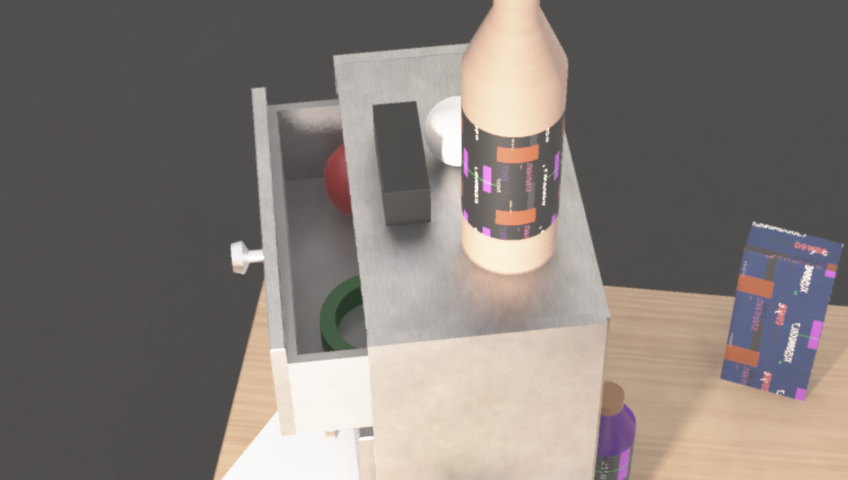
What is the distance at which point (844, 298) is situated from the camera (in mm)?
2707

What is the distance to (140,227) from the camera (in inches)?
111.65

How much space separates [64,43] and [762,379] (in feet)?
6.000

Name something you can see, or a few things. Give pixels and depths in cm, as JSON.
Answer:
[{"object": "block", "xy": [401, 163], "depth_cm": 134.9}]

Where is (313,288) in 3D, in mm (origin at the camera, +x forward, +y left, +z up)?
(1476, 96, -42)

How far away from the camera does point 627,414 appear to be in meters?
1.568

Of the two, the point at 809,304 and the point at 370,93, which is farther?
the point at 809,304

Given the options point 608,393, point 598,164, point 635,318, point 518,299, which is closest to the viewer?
point 518,299

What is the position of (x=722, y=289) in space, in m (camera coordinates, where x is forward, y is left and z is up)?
(2.724, -0.480, -0.080)

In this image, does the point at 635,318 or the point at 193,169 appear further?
the point at 193,169

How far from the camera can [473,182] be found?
1.263m

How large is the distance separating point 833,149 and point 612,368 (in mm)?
1322

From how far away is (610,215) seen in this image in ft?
9.307

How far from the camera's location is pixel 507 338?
4.216 ft

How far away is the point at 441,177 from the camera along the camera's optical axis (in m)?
1.392

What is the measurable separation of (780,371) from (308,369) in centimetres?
58.7

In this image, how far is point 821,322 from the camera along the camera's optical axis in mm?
1624

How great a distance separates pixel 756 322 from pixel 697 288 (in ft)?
3.531
